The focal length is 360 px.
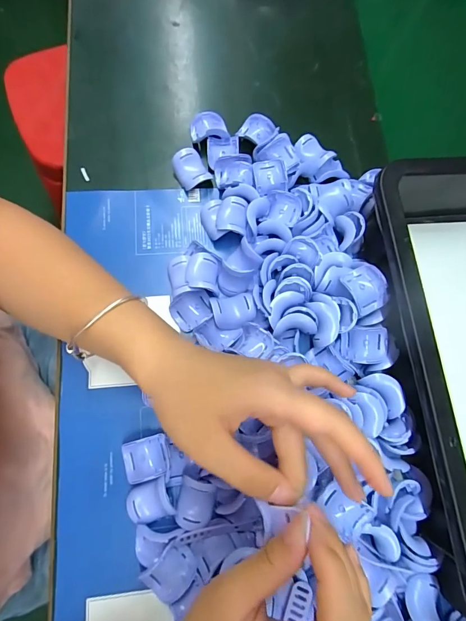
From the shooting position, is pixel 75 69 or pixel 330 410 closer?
pixel 330 410

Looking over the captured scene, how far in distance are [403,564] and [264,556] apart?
15.9 cm

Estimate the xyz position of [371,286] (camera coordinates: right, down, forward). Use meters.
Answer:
(0.116, -0.020, 0.299)

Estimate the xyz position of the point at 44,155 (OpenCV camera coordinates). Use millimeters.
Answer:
(-354, -289, 668)

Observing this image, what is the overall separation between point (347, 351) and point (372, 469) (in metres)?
0.148

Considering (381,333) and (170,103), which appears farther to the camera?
(170,103)

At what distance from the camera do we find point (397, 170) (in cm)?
28.2

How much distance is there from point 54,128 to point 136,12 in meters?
0.328

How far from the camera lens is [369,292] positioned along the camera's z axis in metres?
0.299

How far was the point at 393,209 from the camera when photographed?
10.87 inches

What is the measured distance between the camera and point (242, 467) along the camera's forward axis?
0.191 meters

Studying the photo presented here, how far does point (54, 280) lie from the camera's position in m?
0.259

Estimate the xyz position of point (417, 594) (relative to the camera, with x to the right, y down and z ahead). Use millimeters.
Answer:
(138, 212, 266)

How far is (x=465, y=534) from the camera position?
9.25 inches

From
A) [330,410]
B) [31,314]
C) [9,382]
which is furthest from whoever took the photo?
[9,382]

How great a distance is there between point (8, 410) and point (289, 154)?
0.363m

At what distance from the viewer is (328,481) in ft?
0.886

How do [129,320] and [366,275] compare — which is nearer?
[129,320]

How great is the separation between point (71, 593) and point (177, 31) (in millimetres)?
543

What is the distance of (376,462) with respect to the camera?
0.583 ft

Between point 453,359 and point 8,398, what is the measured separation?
447 millimetres

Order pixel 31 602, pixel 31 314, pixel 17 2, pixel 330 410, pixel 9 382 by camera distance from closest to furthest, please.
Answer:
1. pixel 330 410
2. pixel 31 314
3. pixel 9 382
4. pixel 31 602
5. pixel 17 2

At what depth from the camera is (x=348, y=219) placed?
0.327m
